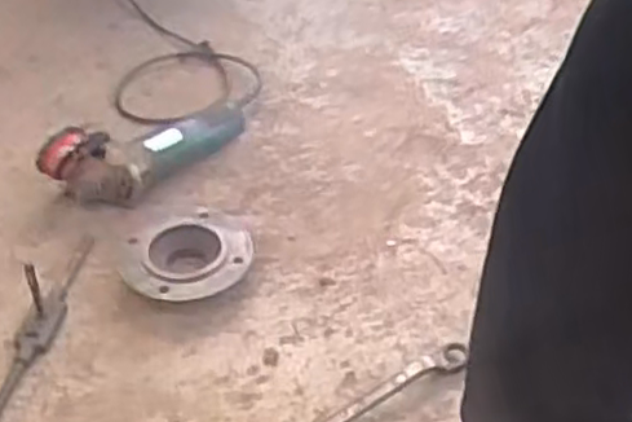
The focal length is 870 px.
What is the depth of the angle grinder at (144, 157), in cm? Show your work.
Opposite edges: (35, 161), (244, 131)
True span ≈ 27.3 cm
Span in the image = sqrt((244 - 35)^2 + (161 - 131)^2) = 211 px
Depth = focal length * true span / span in the image = 870 * 27.3 / 211 = 112.6 cm
